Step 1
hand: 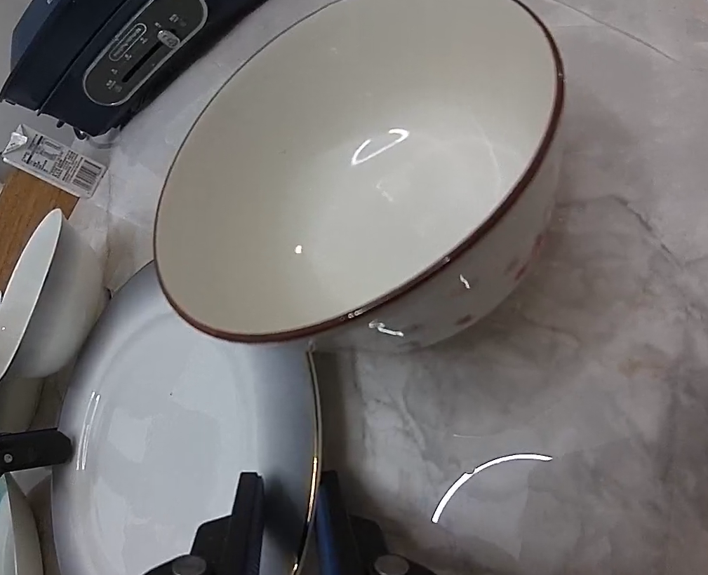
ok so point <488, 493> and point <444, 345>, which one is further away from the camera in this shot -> Point <444, 345>.
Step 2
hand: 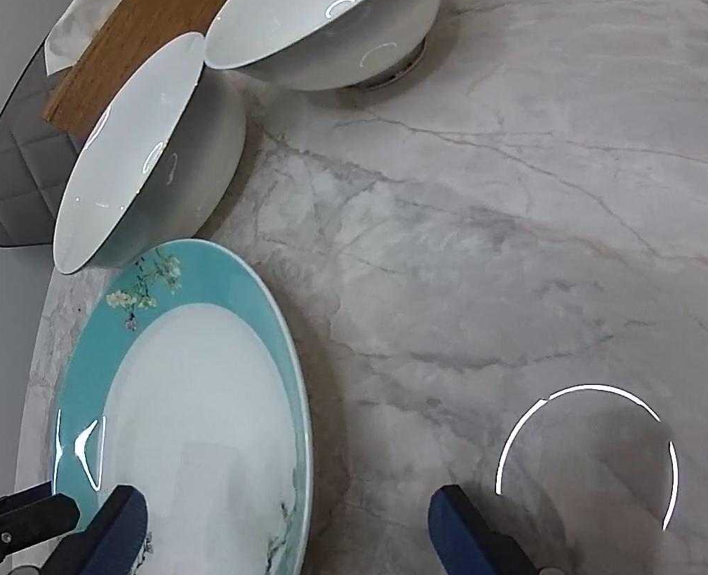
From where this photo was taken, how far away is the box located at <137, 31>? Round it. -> Approximately 31 cm.
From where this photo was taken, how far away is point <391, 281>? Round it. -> Approximately 15 cm.
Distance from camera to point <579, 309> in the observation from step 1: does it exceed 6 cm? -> Yes.
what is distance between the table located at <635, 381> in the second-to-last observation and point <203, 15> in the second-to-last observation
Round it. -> Approximately 40 cm.
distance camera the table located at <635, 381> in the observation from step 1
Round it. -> Approximately 8 cm.
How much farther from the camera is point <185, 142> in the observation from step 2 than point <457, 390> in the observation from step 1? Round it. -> 7 cm.
